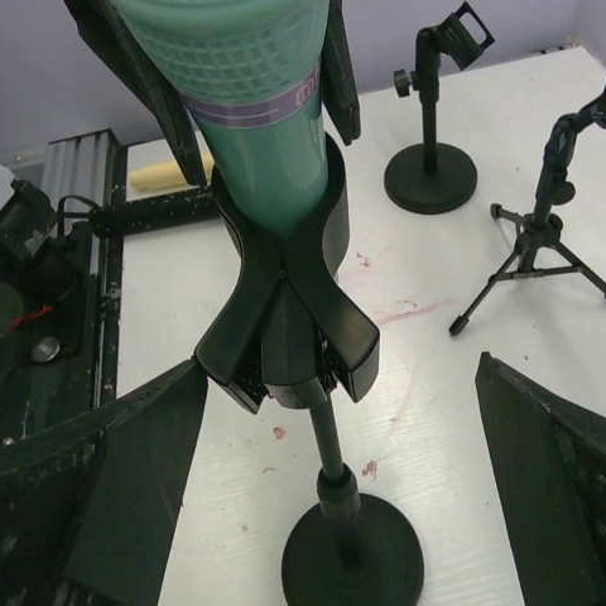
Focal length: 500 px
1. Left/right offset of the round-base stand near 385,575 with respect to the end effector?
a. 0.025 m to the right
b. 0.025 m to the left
a.
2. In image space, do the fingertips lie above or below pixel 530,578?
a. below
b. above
b.
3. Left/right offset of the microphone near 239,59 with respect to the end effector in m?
0.018 m to the left
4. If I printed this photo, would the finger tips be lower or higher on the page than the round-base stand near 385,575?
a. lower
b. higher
b.
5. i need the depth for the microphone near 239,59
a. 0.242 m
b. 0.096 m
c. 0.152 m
b.
